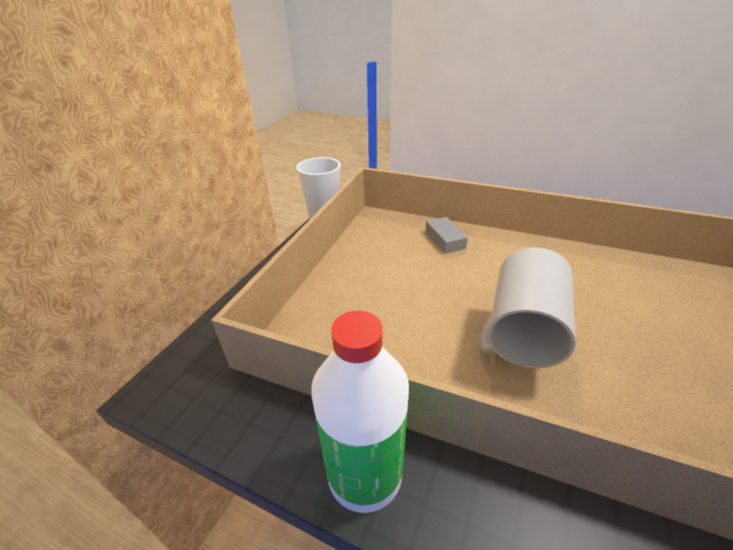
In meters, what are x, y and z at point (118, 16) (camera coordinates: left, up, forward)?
(0.342, 0.358, 0.525)

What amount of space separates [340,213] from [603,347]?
0.400m

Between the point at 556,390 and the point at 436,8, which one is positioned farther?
the point at 436,8

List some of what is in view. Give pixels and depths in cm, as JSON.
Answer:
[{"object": "mug", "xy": [536, 292], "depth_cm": 35.4}, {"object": "block", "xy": [446, 235], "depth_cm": 58.1}, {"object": "bottle", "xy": [361, 414], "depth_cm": 22.8}, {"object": "cup", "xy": [318, 183], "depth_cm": 58.4}]

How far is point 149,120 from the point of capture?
602 millimetres

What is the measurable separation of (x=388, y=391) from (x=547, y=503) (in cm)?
19.3

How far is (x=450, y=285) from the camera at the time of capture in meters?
0.522

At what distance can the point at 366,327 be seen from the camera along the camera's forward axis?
221mm

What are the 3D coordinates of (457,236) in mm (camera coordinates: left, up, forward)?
(-139, 59, 578)

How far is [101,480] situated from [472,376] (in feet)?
2.303

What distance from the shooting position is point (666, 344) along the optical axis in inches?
17.04

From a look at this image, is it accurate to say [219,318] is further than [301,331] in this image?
No

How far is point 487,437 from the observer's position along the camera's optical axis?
325 millimetres

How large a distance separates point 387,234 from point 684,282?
421 mm

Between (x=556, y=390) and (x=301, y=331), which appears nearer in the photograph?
(x=556, y=390)

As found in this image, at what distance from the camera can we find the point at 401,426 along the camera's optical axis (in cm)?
25.4

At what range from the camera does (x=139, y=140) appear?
0.595 m

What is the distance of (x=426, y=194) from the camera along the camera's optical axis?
646 millimetres
